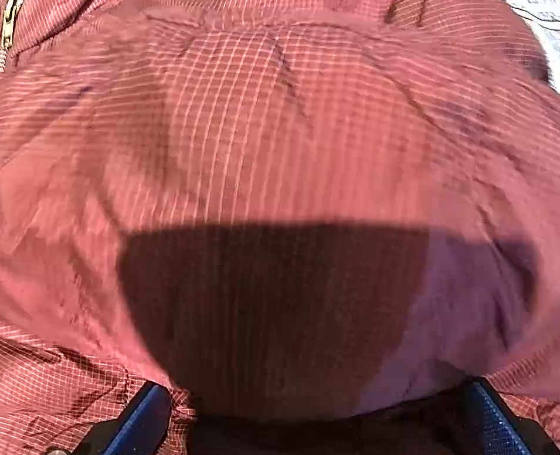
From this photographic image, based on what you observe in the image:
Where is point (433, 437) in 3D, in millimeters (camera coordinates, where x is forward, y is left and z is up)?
(90, -47, -64)

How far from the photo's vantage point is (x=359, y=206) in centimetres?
7.4

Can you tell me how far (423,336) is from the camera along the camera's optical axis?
0.08 m

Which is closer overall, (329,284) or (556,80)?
(329,284)

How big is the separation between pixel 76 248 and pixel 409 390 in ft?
0.32

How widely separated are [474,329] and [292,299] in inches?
1.86

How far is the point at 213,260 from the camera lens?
0.08 meters

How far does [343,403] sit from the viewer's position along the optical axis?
0.270ft

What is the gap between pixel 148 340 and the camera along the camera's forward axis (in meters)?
0.09

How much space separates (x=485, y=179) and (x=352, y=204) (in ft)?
0.11

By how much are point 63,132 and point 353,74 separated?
0.259 ft

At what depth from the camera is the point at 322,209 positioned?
0.245ft

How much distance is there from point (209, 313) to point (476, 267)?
6.4 cm

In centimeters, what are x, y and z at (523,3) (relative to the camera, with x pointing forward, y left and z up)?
(16.3, -15.3, 15.8)

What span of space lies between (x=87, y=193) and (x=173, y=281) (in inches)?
1.31

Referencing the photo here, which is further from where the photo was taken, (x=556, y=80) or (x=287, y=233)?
(x=556, y=80)

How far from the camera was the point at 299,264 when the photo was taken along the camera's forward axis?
0.08m

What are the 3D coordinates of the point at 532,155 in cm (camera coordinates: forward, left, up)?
(7.3, -6.3, 2.1)

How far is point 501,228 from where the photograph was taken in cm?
7.4

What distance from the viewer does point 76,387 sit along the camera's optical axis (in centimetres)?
9.6
